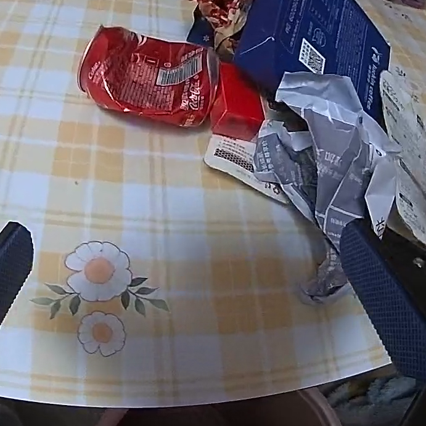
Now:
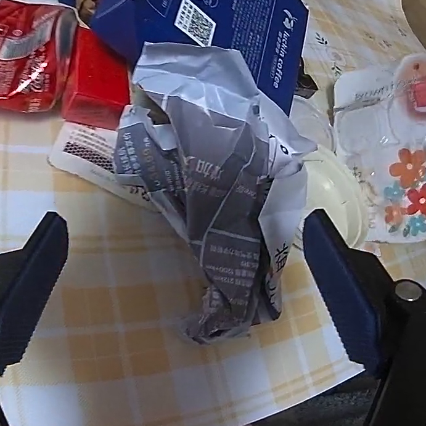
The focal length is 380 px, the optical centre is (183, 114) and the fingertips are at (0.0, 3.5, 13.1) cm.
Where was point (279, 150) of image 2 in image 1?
[375, 154]
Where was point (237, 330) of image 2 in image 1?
[346, 287]
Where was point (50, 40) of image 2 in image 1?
[202, 70]
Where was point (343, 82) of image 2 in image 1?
[421, 106]
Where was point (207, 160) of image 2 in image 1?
[332, 152]
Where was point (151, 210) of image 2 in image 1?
[280, 201]
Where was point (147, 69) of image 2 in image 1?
[286, 91]
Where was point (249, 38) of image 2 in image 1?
[348, 70]
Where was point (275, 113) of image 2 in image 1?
[373, 125]
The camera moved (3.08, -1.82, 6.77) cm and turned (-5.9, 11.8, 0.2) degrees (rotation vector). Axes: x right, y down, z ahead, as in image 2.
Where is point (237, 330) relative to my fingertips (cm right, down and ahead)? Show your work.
Match in image 1: (346, 287)
Lens distortion: large, but it mostly cancels out here
Without the rotation = (346, 287) rotated by (5.9, -11.8, -0.2) degrees = (256, 232)
Parallax in y = 232 - 330 = -98 px
Pixels from centre = 232 - 114 = 118 px
Depth = (focal length * move down - pixels from centre * move ahead) / parallax = (380 * (-1.82) - 118 * 6.77) / (-98) = (-691.6 - 798.86) / (-98) = -1490.46 / (-98) = 15.2 cm
Right of the camera: about 2.5 cm
Down from the camera: about 9.8 cm
From the fingertips = (right, down, depth) - fingertips = (2.5, 9.8, 15.2) - (0.0, 3.5, 13.1) = (2.5, 6.3, 2.1) cm
Would closing now pinch that exact spot? no
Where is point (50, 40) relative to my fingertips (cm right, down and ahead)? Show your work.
Match in image 1: (202, 70)
Lens distortion: too large to triangulate
Depth by eye: about 19.5 cm
Right of the camera: about -7.2 cm
Down from the camera: about -4.0 cm
From the fingertips = (right, down, depth) - fingertips = (-7.2, -4.0, 19.5) - (0.0, 3.5, 13.1) = (-7.2, -7.5, 6.4) cm
Would closing now pinch that exact spot? no
